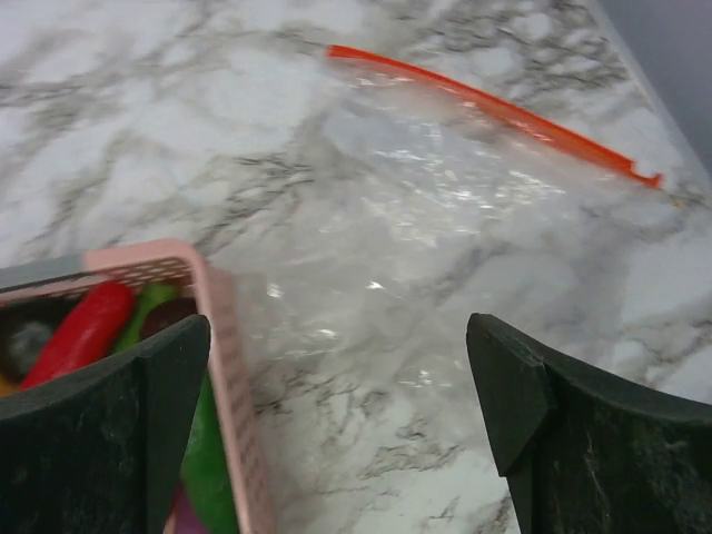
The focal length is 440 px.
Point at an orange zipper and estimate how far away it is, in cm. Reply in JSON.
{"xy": [547, 132], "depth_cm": 32.8}
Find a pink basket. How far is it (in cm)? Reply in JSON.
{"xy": [174, 260], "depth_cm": 24.8}
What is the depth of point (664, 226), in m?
0.32
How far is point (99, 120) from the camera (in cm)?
32.7
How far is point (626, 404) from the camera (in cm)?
7.1
